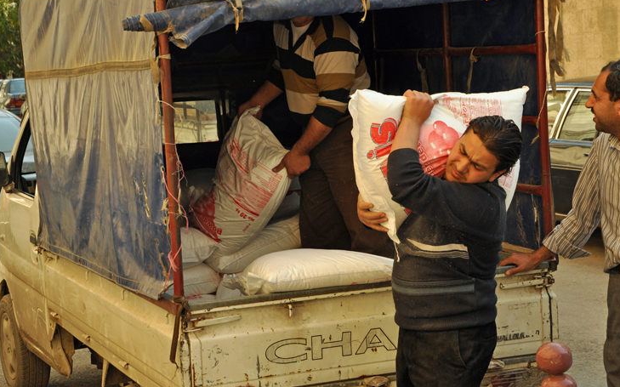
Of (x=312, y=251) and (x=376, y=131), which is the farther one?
(x=312, y=251)

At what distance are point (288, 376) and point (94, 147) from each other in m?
1.41

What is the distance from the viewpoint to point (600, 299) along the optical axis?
6475mm

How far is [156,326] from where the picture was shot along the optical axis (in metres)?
2.85

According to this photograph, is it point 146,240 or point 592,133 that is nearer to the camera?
point 146,240

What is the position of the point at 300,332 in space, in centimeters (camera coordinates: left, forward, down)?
(4, 282, 55)

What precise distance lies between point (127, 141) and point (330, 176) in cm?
127

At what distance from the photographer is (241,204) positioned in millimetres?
3756

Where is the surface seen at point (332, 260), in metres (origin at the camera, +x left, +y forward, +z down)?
(-0.09, 3.03, 0.29)

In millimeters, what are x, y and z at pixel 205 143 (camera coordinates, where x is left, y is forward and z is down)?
(804, 5484, -385)

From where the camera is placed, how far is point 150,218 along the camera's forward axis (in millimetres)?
2837

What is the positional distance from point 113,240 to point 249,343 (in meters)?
0.89

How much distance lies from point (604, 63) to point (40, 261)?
37.2 ft

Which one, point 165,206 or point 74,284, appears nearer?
point 165,206

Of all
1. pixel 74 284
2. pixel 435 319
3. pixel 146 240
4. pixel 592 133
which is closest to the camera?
pixel 435 319

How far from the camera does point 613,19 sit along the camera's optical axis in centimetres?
1256

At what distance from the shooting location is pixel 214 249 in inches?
148

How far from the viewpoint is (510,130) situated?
7.55ft

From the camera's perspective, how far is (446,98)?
107 inches

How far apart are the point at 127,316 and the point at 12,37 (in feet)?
88.2

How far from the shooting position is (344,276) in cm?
297

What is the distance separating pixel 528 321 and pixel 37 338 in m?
2.92

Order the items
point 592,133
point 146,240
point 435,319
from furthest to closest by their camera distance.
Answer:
point 592,133 → point 146,240 → point 435,319
